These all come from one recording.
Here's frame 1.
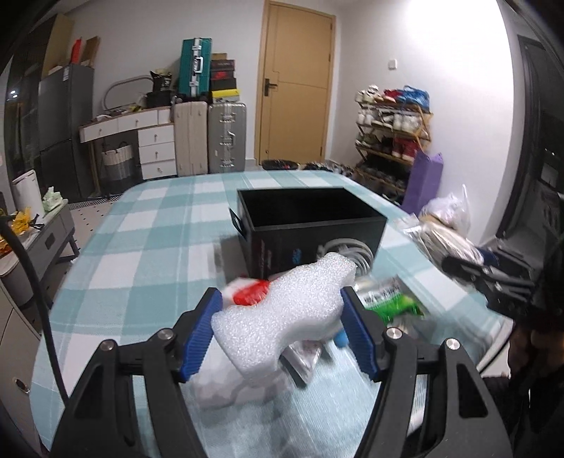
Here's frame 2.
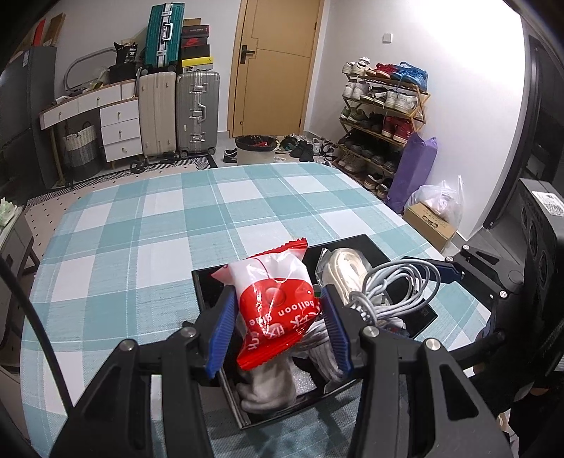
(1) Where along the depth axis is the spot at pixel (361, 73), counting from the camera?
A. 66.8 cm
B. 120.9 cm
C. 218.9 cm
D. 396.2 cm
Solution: B.
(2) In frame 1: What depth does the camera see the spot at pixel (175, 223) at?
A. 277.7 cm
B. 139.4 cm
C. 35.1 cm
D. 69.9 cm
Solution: C.
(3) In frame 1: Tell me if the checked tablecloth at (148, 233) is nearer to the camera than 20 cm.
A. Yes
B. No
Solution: B.
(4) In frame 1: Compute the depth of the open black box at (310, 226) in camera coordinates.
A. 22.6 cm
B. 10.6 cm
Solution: A.
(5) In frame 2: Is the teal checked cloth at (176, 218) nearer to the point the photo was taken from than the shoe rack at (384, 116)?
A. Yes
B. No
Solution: A.
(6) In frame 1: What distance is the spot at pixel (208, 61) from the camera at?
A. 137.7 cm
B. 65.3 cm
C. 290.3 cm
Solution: A.
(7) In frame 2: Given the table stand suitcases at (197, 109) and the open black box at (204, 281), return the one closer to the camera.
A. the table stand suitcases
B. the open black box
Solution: B.
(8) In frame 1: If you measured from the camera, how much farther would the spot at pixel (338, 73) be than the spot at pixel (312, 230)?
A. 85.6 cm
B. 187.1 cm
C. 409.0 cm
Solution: B.
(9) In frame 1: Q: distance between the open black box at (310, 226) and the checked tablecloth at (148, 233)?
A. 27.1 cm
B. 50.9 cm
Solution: A.
